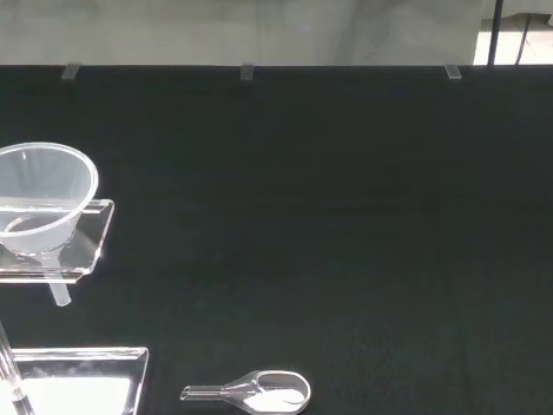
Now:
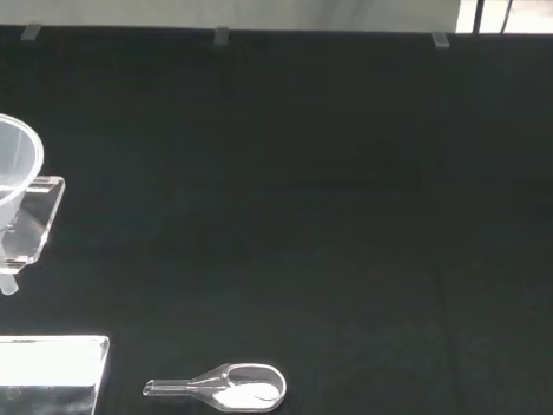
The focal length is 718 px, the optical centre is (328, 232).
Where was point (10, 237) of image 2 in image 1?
[66, 252]
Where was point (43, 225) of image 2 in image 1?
[95, 242]
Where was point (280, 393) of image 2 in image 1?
[305, 397]
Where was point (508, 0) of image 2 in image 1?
[523, 33]
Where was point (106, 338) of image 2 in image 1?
[146, 349]
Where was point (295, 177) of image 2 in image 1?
[317, 201]
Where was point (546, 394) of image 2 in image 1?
out of view
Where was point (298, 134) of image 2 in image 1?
[320, 162]
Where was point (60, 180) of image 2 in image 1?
[110, 203]
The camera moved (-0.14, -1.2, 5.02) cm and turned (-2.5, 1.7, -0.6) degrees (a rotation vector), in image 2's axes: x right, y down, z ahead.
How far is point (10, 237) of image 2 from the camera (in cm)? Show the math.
Match in image 1: (66, 252)
Lens distortion: small
Without the rotation = (66, 252) rotated by (2.5, -1.7, 0.6) degrees = (42, 218)
Shift in x = 42 - 10 = 32 px
Pixels from centre = 42 - 328 = -286 px
Depth = (focal length * move right - pixels from centre * move ahead) / shift = (718 * (-0.14) - (-286) * 5.02) / 32 = (-100.52 - (-1435.72)) / 32 = 1335.2 / 32 = 41.7 cm
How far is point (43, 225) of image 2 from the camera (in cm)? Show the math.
Match in image 1: (95, 242)
Lens distortion: small
Without the rotation = (95, 242) rotated by (2.5, -1.7, 0.6) degrees = (71, 208)
Shift in x = 71 - 43 = 28 px
Pixels from centre = 71 - 328 = -257 px
Depth = (focal length * move right - pixels from centre * move ahead) / shift = (718 * (-0.14) - (-257) * 5.02) / 28 = (-100.52 - (-1290.14)) / 28 = 1189.62 / 28 = 42.5 cm
